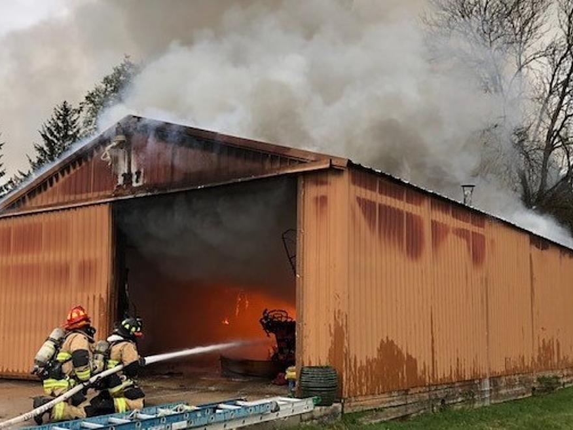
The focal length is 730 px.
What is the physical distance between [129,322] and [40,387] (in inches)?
213

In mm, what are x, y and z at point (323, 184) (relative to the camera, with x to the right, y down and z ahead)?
(532, -434, 10397)

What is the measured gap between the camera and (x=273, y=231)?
574 inches

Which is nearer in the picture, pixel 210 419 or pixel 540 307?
pixel 210 419

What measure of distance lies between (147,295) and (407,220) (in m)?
7.86

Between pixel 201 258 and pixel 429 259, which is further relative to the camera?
pixel 201 258

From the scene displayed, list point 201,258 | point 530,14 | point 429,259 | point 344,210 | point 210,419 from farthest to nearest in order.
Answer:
point 530,14 > point 201,258 > point 429,259 > point 344,210 > point 210,419

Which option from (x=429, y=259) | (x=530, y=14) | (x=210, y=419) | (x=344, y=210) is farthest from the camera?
(x=530, y=14)

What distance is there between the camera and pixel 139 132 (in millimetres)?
13263

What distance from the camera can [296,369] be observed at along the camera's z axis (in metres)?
10.1

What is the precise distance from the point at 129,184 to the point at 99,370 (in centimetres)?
547

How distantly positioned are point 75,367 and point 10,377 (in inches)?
282

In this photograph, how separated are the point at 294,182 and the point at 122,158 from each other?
337cm

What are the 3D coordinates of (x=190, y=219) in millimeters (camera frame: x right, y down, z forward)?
(-1960, 100, 14855)

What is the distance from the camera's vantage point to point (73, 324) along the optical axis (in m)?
8.57

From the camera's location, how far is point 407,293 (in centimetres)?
1148

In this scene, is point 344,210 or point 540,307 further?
point 540,307

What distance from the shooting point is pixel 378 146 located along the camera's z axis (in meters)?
17.9

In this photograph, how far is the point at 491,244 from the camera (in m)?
14.4

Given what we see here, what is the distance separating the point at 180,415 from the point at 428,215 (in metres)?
6.08

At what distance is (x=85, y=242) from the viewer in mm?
13858

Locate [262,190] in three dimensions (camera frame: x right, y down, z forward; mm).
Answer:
(-424, -442, 13126)

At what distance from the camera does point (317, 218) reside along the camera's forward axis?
10.3m
